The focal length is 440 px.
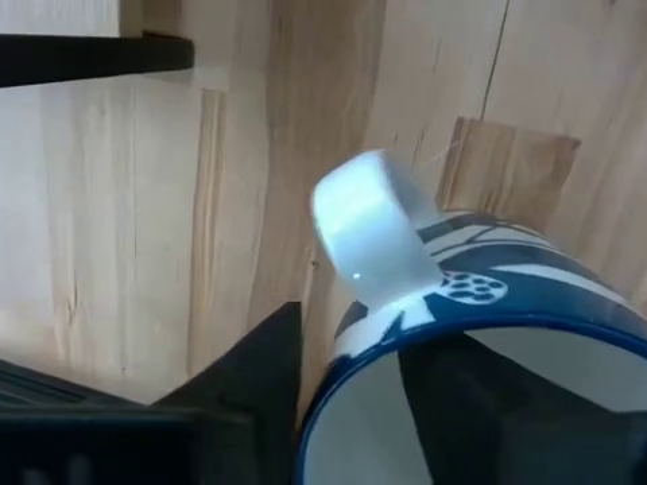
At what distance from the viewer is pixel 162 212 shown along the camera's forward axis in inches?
7.56

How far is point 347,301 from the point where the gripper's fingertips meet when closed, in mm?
81

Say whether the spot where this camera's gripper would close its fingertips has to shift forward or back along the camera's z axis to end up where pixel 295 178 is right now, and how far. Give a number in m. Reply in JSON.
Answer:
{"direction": "forward", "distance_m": 0.068}

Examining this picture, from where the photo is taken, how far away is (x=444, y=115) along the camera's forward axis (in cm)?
16.0

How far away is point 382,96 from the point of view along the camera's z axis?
0.532 feet

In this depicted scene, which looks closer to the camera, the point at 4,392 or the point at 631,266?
the point at 631,266

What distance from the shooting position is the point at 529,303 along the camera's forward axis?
7.5 cm

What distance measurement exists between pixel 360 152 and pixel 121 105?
10.2 centimetres

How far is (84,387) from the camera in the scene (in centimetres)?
23.5

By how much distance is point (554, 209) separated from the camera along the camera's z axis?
0.163 meters

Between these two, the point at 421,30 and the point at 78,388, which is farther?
the point at 78,388

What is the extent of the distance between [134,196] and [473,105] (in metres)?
0.146

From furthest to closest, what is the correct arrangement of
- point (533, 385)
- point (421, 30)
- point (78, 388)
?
1. point (78, 388)
2. point (421, 30)
3. point (533, 385)

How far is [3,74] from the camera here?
9.6 cm

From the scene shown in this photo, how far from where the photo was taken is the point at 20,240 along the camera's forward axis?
0.212m

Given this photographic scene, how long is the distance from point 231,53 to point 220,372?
0.136m

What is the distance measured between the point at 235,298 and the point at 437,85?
4.85 inches

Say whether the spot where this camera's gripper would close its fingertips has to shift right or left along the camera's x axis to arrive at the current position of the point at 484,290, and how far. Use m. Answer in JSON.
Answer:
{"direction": "right", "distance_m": 0.021}

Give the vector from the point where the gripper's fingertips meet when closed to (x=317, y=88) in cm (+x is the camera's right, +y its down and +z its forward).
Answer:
(-1.1, -7.8, 5.6)

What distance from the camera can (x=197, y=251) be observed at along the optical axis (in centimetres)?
19.5

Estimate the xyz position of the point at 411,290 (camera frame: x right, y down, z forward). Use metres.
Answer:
(0.016, 0.009, 0.082)

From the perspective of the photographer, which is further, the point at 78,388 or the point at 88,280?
the point at 78,388

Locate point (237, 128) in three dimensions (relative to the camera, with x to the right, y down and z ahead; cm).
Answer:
(-3.5, -4.6, 17.5)

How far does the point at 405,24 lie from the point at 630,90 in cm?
7.9

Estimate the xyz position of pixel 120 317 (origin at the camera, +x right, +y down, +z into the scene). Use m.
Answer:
(-0.101, 0.037, 0.215)

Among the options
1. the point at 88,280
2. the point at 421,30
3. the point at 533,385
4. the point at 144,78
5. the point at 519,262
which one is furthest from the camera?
the point at 88,280

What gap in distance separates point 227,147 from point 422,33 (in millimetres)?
86
